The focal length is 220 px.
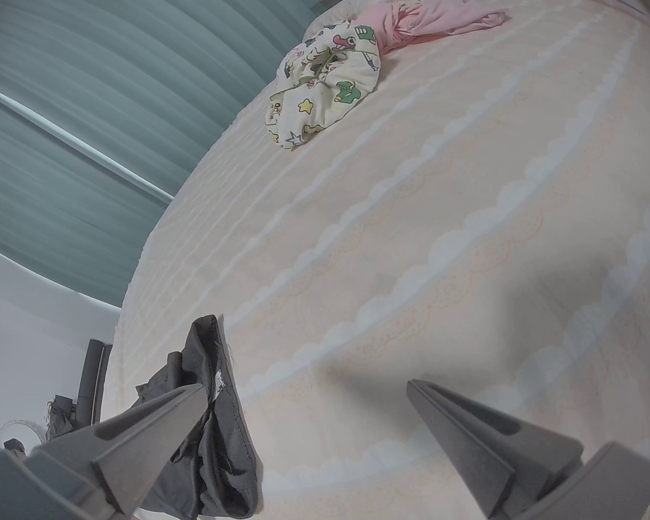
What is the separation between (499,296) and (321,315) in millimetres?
110

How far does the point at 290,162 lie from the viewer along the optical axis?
29.2 centimetres

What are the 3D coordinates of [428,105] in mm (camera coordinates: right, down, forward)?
(104, -151, 184)

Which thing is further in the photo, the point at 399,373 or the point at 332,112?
the point at 332,112

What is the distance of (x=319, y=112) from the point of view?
0.265m

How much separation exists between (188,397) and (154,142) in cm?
173.5

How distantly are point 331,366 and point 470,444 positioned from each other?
3.72 inches

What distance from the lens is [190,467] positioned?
0.410 feet

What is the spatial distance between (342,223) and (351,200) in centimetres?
2.3

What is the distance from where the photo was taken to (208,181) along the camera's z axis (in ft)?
1.973

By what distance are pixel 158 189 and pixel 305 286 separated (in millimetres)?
1754

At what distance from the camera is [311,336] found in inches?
5.88

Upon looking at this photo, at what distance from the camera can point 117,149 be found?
102.2 cm

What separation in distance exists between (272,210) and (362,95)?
0.651 ft

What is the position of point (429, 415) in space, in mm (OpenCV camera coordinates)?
(41, 57, 68)

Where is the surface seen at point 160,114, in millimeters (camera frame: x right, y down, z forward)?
(-1018, -964, 1034)

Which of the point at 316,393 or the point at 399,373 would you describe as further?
the point at 316,393

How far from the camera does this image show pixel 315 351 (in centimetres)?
14.2

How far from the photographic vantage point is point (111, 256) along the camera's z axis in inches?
57.02

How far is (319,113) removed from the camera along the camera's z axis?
0.871ft

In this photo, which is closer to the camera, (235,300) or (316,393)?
(316,393)

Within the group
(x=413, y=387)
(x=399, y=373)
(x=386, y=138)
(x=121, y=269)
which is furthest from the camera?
(x=121, y=269)

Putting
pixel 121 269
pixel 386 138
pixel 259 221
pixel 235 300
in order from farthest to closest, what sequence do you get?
pixel 121 269
pixel 259 221
pixel 235 300
pixel 386 138
